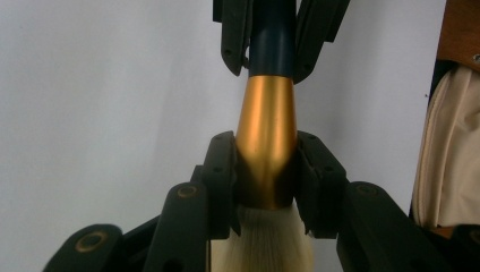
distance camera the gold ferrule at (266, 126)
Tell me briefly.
Seen from the camera, the gold ferrule at (266, 126) lies at a depth of 7.6cm.
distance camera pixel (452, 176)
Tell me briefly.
Seen from the camera, pixel (452, 176) lies at a depth of 21.1cm.
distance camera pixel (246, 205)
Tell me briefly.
Seen from the camera, pixel (246, 205) lies at a depth of 7.7cm.
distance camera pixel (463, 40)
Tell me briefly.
Seen from the camera, pixel (463, 40) lies at a depth of 22.0cm.
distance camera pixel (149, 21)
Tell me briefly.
Seen from the camera, pixel (149, 21) lies at a depth of 15.7cm.
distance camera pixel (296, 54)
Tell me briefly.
Seen from the camera, pixel (296, 54) lies at a depth of 8.2cm.
